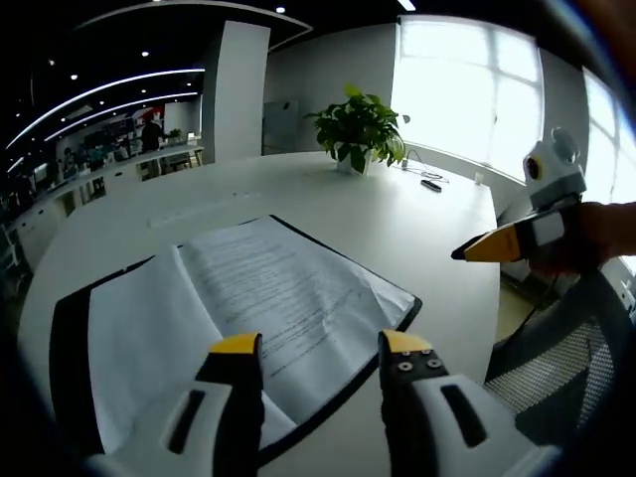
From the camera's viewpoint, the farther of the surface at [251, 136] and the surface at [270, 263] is the surface at [251, 136].
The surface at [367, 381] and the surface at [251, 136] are 3.06 m apart.
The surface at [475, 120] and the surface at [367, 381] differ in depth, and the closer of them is the surface at [367, 381].
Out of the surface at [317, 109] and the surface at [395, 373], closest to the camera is the surface at [395, 373].
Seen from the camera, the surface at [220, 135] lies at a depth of 2.23 m.
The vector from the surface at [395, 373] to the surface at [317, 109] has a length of 3.22 m.
